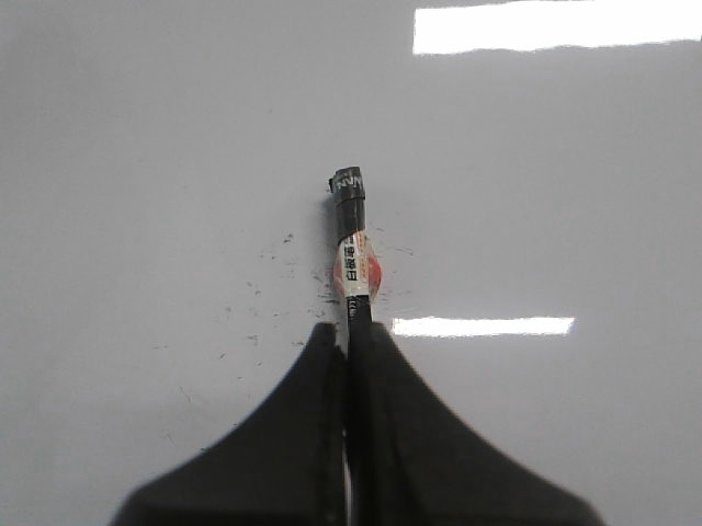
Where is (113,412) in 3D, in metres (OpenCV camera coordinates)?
(-0.143, 0.105, 0.326)

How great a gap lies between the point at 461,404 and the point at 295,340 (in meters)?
0.108

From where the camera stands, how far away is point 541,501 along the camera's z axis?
6.0 centimetres

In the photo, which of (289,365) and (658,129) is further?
(658,129)

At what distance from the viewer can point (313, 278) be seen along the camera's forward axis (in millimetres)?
343

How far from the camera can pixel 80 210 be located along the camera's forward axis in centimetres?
35.2

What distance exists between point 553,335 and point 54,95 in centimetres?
36.5

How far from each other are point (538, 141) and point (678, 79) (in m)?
0.108

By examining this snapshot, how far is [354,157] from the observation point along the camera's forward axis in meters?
0.360

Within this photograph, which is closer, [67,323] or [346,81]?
[67,323]

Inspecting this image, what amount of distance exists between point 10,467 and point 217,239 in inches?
7.06

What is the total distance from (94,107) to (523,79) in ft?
0.959

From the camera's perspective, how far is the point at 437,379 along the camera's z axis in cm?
33.0

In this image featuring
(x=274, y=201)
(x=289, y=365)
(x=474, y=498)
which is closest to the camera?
(x=474, y=498)

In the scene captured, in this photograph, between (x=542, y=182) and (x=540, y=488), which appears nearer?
(x=540, y=488)

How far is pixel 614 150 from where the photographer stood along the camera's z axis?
0.360 meters

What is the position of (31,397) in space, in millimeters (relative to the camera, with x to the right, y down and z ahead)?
(-194, 96, 328)

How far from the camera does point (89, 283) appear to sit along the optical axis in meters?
0.342

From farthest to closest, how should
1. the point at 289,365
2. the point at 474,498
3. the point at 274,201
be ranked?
the point at 274,201 → the point at 289,365 → the point at 474,498

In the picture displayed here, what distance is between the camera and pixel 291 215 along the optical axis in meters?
0.352

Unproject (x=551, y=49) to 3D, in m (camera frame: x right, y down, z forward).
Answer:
(0.138, -0.131, 0.375)

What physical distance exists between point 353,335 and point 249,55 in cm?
30.2

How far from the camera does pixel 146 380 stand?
12.99 inches
